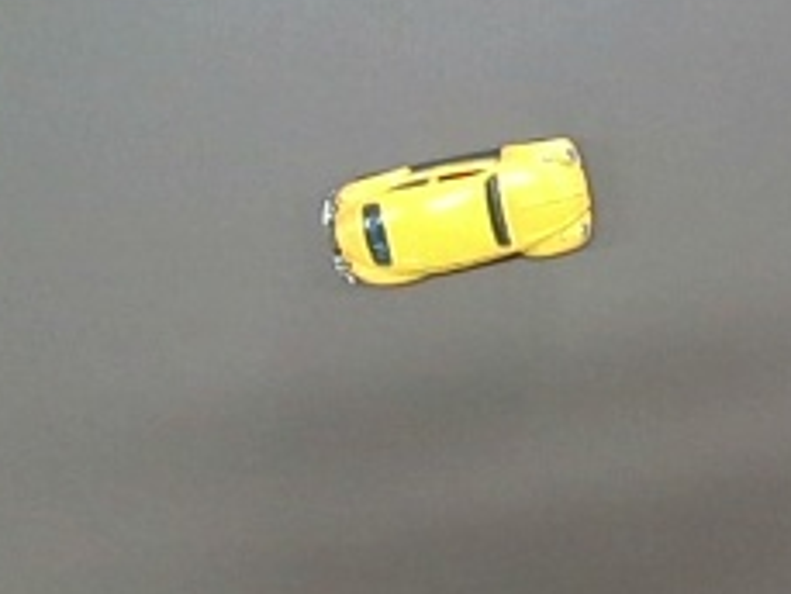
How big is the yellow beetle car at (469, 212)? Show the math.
Actual size ≈ 10.7 cm
Endpoints: (333, 239), (587, 190)
Size in pixels = √((587 − 333)² + (239 − 190)²) = 259 px
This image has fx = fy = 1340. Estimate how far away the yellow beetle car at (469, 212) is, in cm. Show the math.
Distance from the camera = focal length × actual size / size in pixels = 1340 × 10.7 / 259 = 55.4 cm
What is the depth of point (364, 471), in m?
0.59
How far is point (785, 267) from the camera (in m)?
0.58
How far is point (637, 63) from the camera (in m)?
0.56
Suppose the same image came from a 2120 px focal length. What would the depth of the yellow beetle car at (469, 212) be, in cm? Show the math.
Distance from the camera = focal length × actual size / size in pixels = 2120 × 10.7 / 259 = 87.6 cm
